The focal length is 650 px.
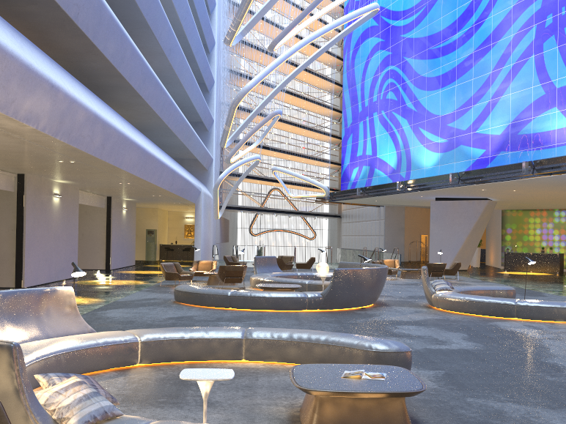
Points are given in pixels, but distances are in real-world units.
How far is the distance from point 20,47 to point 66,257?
14433 mm

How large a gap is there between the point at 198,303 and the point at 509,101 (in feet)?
63.1

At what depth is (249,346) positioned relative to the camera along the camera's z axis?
8.38 metres

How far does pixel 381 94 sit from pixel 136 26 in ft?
65.7

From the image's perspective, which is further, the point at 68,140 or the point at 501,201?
the point at 501,201

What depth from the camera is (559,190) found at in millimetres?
30404

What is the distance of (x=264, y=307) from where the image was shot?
14.4m

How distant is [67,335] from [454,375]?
4.78 metres

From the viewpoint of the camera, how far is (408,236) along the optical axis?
50532mm

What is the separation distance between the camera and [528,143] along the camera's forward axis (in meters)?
27.2

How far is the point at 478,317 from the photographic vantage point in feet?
46.4

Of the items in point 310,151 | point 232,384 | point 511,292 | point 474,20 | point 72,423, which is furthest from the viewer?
point 310,151

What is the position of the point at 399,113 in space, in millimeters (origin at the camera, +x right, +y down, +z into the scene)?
(6739, -5698, 37828)

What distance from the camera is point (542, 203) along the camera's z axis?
37716 millimetres

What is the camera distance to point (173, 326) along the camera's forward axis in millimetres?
11774

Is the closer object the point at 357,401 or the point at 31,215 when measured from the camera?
the point at 357,401

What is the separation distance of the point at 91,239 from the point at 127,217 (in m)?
3.66

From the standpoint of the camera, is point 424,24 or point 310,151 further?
point 310,151

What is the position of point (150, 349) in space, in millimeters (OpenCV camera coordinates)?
(-1655, 1724, 8044)

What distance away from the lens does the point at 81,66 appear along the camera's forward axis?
64.6 ft

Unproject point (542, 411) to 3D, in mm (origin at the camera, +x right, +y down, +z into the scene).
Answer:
(2540, 1957, 6332)

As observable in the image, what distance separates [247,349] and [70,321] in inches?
88.9

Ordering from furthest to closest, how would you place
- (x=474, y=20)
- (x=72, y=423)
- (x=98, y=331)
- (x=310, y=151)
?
(x=310, y=151)
(x=474, y=20)
(x=98, y=331)
(x=72, y=423)
